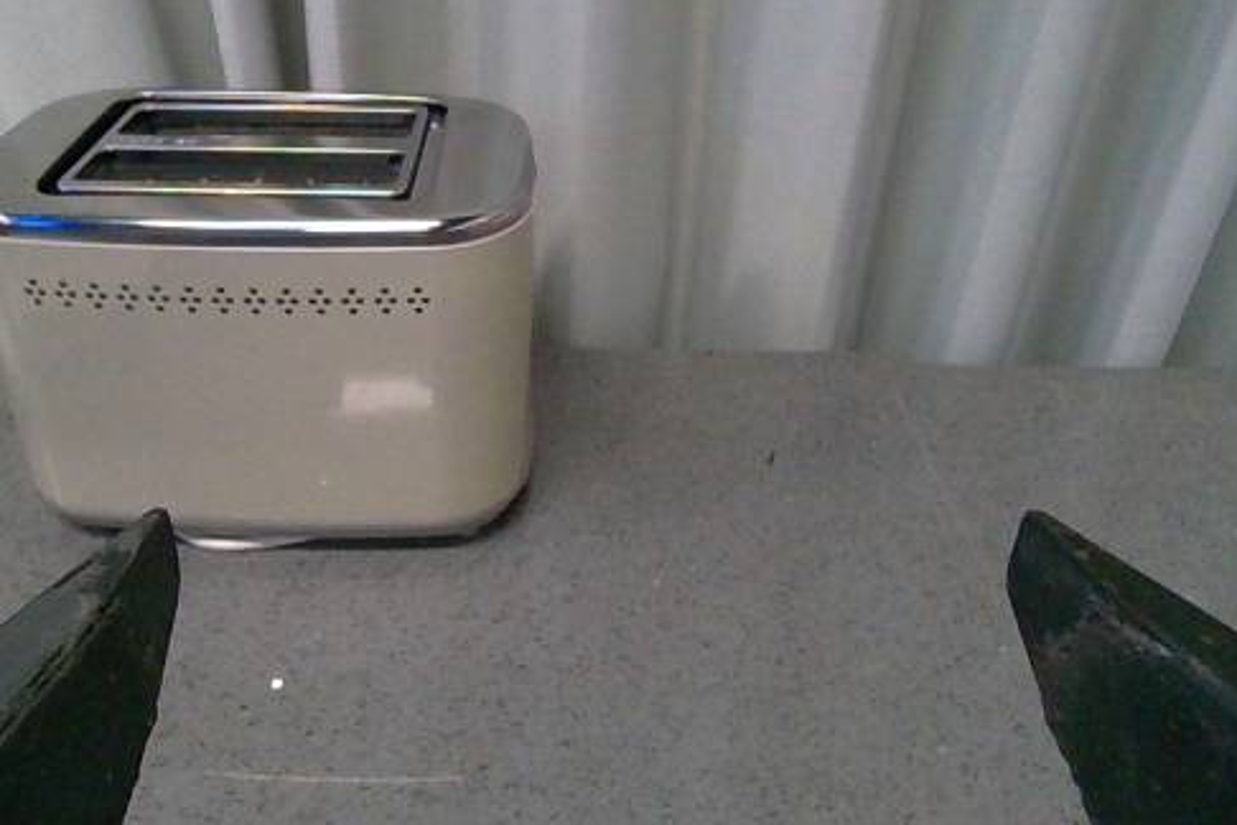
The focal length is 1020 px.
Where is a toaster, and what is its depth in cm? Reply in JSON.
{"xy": [260, 299], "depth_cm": 41.9}
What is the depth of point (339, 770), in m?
0.392
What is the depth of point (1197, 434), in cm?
57.9
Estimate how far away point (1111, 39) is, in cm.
56.1
